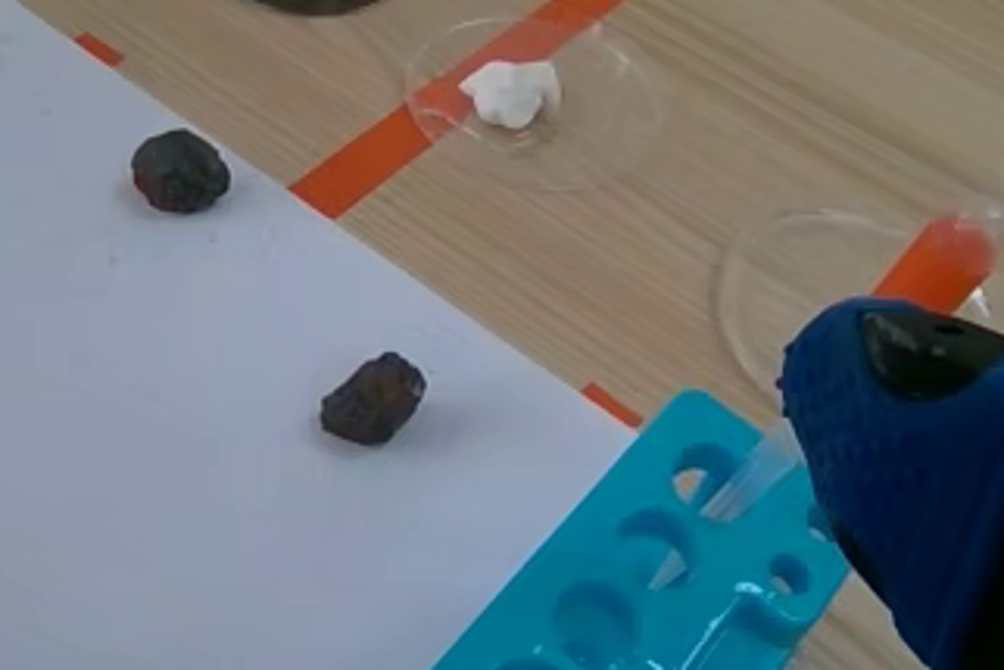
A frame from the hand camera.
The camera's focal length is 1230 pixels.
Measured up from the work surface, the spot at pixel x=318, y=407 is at 0.000 meters.
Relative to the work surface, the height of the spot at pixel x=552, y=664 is 0.072 meters.
